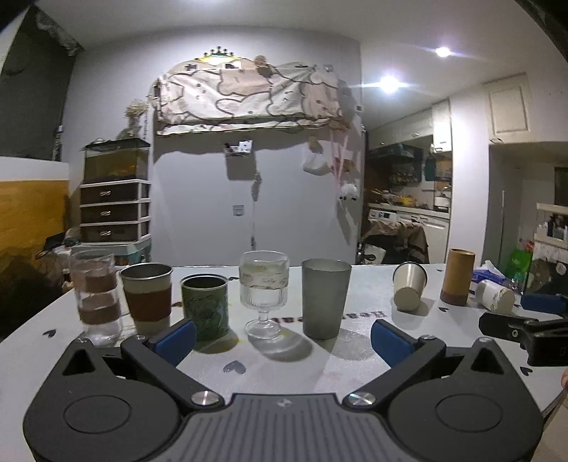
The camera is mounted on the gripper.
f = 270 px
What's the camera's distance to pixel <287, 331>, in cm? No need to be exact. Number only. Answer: 41
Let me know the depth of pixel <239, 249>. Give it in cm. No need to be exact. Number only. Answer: 134
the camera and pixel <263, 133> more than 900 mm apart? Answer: Yes.
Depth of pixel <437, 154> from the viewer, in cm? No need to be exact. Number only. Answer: 201
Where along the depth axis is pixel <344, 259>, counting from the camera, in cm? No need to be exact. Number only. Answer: 143
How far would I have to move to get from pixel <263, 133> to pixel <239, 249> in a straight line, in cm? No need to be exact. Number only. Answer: 60
